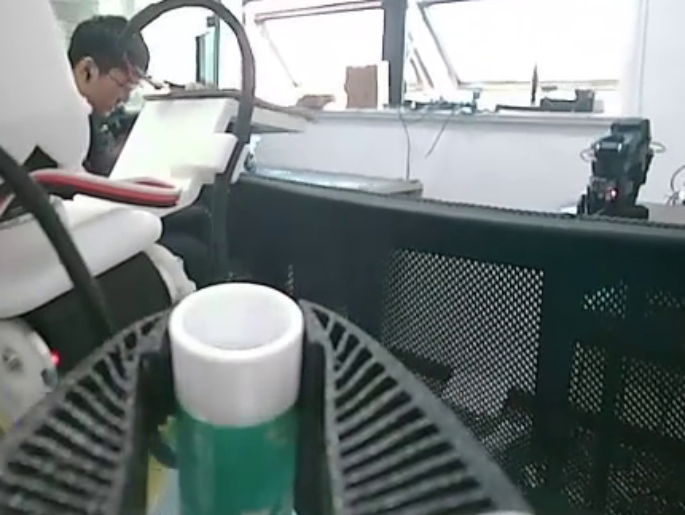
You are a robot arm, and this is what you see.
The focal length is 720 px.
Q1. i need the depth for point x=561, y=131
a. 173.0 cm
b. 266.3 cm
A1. b

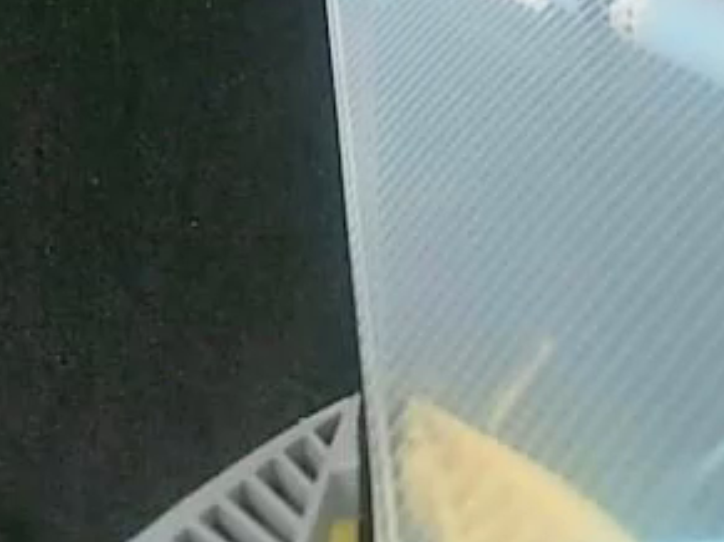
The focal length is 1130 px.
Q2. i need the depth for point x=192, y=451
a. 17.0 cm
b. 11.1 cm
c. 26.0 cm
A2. c

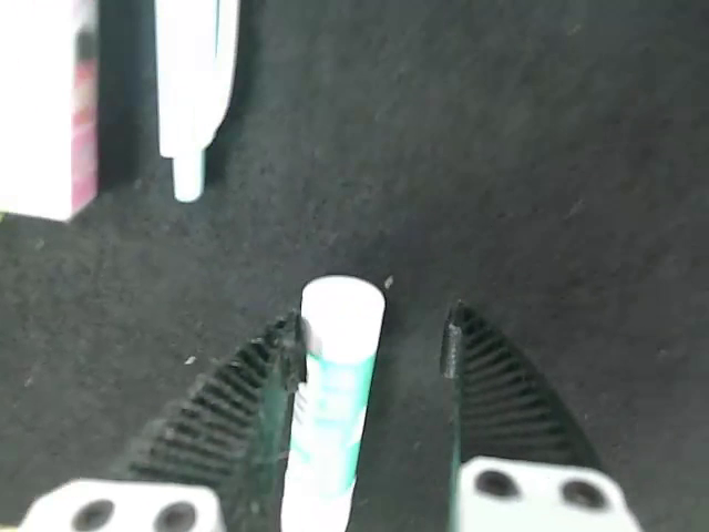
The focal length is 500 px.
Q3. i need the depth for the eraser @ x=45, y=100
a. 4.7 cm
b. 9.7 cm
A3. b

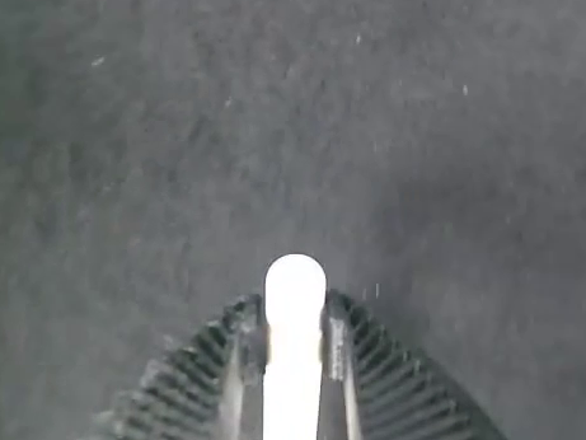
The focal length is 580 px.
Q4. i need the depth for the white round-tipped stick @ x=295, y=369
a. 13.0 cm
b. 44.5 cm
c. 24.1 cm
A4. a

